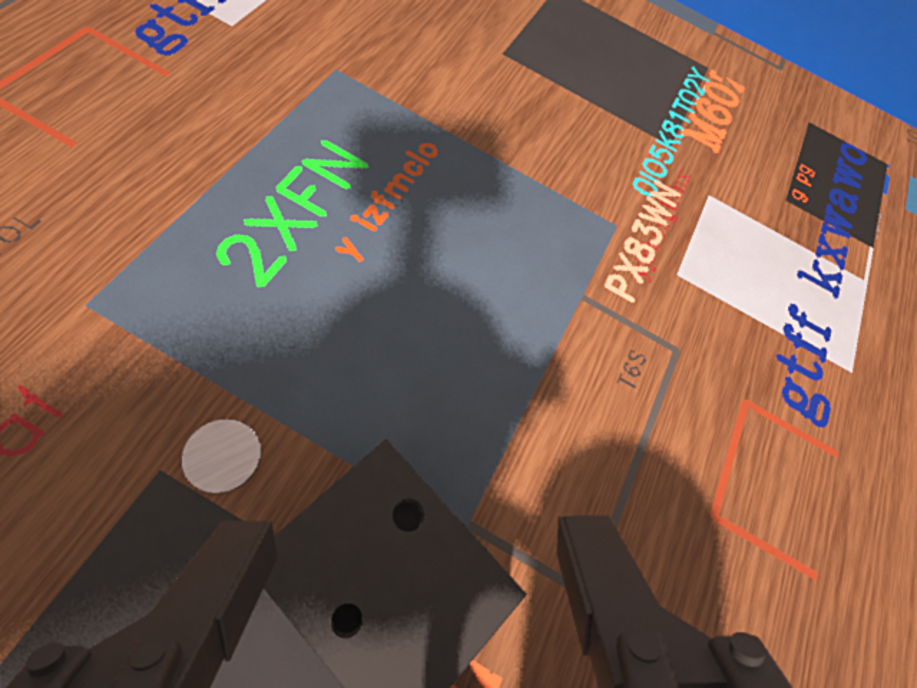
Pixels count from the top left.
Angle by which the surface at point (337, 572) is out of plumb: 90°
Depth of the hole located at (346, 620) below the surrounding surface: 1.6cm
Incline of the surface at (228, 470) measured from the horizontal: 0°
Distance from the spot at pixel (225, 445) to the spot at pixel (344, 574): 6.2cm
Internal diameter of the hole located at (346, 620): 0.9cm
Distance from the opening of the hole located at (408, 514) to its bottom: 1.0cm
